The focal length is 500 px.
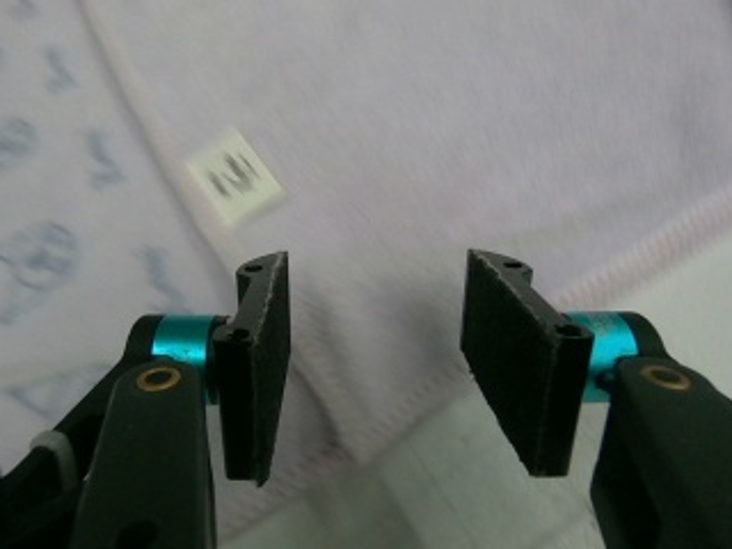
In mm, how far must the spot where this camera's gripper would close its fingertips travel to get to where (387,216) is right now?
33

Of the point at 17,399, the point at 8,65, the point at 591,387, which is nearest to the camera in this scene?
the point at 591,387

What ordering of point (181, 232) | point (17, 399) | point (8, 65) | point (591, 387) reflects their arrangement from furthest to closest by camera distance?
1. point (8, 65)
2. point (181, 232)
3. point (17, 399)
4. point (591, 387)

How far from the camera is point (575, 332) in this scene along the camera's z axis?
0.07 metres

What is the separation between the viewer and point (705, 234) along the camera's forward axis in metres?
0.14

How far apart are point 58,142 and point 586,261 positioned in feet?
0.52

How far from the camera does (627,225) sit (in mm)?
136

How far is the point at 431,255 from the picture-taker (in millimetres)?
130

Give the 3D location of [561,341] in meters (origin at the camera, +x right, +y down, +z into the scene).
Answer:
(0.027, 0.009, 0.071)

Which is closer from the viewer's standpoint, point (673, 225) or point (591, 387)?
point (591, 387)

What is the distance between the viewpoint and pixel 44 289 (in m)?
0.12

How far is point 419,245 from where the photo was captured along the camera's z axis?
5.19 inches

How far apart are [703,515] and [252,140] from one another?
0.14 meters

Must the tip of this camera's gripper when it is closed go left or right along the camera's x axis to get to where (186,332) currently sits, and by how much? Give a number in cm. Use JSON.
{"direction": "left", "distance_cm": 2.9}

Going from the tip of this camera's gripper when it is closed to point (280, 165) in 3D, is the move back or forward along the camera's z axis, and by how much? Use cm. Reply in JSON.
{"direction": "forward", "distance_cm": 3.1}

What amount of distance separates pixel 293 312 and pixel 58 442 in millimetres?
65

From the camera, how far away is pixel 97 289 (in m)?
0.12

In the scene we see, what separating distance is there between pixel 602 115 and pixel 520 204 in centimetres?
4.5

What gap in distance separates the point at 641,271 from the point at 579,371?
0.233 feet

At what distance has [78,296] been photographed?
0.402 feet

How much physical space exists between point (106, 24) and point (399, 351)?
165 millimetres

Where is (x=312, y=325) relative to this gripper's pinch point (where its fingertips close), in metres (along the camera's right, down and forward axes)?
(-0.013, 0.006, 0.007)

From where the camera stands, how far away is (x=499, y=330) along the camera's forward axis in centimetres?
8.7

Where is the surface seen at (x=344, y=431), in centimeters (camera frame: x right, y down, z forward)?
(-0.5, 3.4, 10.9)

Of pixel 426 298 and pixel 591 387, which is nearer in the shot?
pixel 591 387

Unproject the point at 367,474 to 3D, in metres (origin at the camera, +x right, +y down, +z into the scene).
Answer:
(0.000, 0.042, 0.105)

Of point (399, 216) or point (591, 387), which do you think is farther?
point (399, 216)
